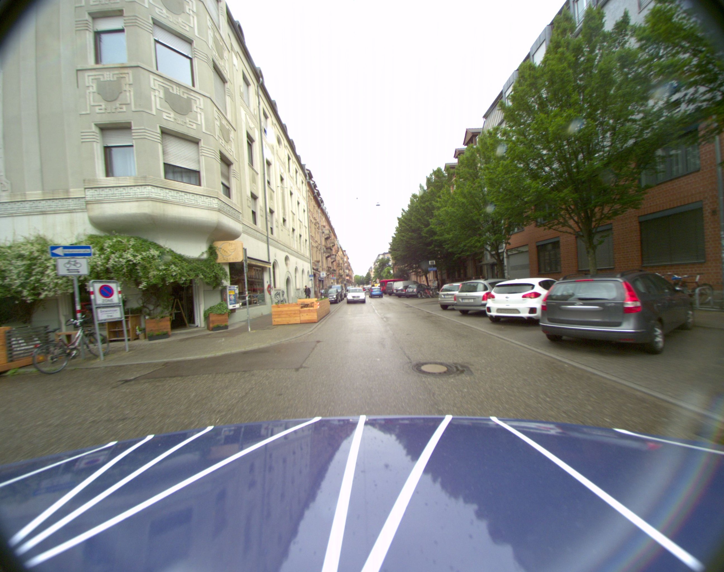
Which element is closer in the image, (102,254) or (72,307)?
(102,254)

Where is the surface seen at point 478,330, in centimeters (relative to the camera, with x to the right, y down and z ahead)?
(387, 142, 858)

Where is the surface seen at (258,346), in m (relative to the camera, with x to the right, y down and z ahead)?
(-3.14, 1.72, 7.61)

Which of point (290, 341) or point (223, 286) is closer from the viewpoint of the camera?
point (290, 341)

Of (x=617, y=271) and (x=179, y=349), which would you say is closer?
(x=179, y=349)

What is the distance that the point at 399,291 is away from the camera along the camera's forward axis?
98.4ft

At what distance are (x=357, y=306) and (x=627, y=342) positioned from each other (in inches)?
745

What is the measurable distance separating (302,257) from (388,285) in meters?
15.1

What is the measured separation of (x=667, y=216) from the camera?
447 inches

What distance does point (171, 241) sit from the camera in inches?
363

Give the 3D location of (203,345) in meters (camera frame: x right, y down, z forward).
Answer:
(-5.15, 1.83, 8.18)

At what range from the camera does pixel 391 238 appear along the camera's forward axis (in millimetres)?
40641

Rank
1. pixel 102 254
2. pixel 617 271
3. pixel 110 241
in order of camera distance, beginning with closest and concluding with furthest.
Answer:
pixel 102 254 → pixel 110 241 → pixel 617 271

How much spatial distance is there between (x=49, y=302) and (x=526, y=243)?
2780 centimetres

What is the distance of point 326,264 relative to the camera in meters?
45.9

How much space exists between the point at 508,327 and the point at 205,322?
11.4 metres

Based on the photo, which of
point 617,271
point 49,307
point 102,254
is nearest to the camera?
point 102,254

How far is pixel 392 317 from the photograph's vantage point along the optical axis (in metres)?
13.1

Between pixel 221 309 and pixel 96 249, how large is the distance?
4069 mm

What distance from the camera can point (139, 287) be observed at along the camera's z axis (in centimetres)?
825

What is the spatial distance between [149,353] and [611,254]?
849 inches

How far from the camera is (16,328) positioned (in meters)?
8.55

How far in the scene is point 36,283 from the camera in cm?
793
